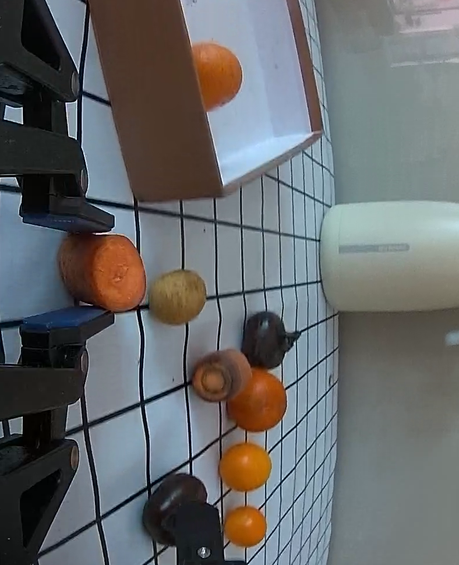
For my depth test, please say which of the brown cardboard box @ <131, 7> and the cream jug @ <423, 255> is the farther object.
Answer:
The cream jug.
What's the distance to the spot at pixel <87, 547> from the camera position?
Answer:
0.162 m.
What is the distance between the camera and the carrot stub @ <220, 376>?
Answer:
0.235 m.
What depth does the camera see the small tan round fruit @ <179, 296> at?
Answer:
0.198 m.
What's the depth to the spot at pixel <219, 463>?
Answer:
0.276 m.
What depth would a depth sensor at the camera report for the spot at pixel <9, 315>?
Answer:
0.137 m.
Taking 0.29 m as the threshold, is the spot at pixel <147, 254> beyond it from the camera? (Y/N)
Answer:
N.
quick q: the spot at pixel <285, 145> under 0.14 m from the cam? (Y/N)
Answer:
N.
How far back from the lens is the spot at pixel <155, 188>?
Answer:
0.192 m.
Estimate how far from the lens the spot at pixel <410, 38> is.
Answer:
0.538 m.
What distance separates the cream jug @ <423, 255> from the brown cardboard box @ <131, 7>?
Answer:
0.394 m.
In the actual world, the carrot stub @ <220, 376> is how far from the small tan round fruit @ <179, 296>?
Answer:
0.061 m.
